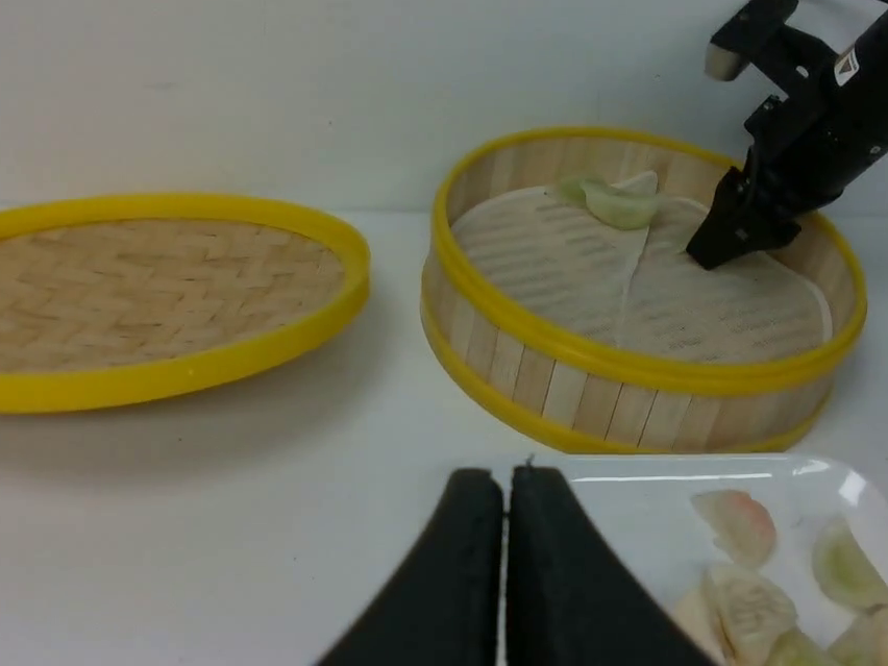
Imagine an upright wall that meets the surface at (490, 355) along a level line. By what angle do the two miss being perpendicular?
87°.
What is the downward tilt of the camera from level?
38°.
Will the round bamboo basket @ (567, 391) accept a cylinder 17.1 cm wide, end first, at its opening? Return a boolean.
True
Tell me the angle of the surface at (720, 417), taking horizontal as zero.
88°.
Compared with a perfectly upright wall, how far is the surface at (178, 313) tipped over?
70°.
